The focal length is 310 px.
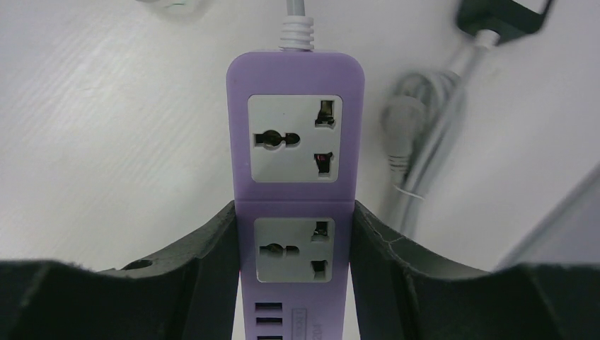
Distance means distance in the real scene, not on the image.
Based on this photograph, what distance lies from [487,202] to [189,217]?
0.269 metres

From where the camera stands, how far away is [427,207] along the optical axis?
0.274 m

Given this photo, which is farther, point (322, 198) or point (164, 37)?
point (164, 37)

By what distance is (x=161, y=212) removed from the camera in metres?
0.241

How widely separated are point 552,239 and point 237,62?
368mm

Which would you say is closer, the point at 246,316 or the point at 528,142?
the point at 246,316

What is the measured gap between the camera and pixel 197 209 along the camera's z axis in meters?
0.245

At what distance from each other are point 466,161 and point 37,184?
1.138 feet

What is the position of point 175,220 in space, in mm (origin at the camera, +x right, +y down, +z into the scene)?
(-98, 40, 245)

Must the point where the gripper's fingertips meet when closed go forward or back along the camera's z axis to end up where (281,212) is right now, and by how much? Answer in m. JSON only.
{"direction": "back", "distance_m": 0.028}

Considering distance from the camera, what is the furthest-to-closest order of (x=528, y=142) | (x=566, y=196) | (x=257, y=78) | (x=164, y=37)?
1. (x=566, y=196)
2. (x=528, y=142)
3. (x=164, y=37)
4. (x=257, y=78)

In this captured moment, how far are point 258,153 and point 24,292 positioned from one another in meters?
0.084

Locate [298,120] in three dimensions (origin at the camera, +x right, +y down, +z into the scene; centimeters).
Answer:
(0.0, -1.8, 10.9)

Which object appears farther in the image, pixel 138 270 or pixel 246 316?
pixel 246 316

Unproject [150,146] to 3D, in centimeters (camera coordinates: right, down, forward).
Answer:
(-11.1, -1.8, 22.9)

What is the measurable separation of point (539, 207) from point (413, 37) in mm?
211

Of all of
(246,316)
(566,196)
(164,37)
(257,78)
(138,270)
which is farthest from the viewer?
(566,196)

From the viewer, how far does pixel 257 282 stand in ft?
0.435

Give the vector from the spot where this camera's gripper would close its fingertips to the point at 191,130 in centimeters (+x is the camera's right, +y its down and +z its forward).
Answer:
(-7.9, -4.7, 8.1)

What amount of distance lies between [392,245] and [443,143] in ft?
0.528

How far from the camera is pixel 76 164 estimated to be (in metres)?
0.224

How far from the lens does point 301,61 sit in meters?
0.102

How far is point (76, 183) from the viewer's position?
0.227 metres

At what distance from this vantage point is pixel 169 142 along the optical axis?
230mm

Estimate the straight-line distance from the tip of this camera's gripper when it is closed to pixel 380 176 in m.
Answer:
0.134

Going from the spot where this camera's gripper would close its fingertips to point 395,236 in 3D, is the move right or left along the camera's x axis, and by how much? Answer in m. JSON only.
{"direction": "right", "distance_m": 0.032}

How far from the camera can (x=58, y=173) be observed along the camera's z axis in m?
0.223
